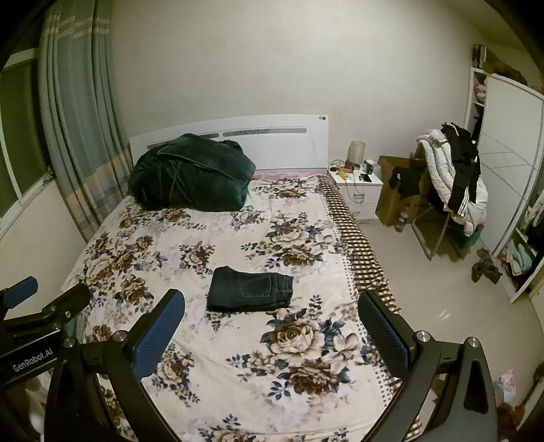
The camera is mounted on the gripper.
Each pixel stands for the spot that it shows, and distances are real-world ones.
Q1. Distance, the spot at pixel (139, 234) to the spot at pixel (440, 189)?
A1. approximately 2.18 metres

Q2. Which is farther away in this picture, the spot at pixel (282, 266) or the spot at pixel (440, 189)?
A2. the spot at pixel (440, 189)

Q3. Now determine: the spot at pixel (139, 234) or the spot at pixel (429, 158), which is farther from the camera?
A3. the spot at pixel (429, 158)

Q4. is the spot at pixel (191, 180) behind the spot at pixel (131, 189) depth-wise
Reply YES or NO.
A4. NO

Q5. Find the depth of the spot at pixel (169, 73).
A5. approximately 1.23 metres

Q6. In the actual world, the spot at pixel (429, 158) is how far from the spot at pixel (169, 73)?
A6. approximately 2.28 metres

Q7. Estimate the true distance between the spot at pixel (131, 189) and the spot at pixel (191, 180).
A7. approximately 0.66 metres

